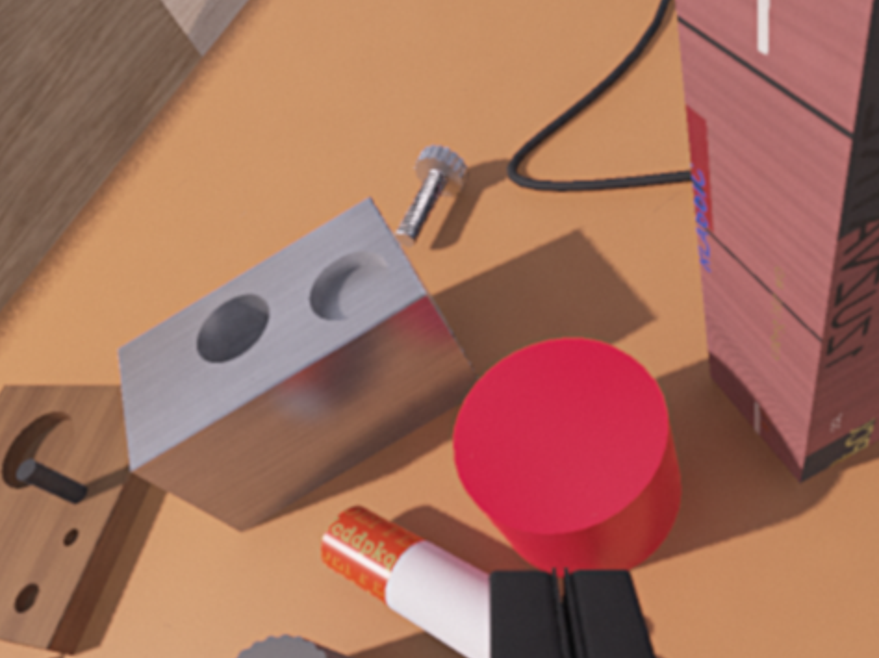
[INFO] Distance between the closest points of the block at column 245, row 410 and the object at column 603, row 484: 0.8 inches
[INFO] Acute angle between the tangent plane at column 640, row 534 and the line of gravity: 0°
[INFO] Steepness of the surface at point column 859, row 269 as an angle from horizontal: 90°
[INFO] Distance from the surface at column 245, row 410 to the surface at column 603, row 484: 3.6 inches
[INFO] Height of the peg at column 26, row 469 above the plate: 0.8 inches
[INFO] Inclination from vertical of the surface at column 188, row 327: 90°
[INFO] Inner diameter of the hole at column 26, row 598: 0.4 inches
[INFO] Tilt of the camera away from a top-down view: 43°
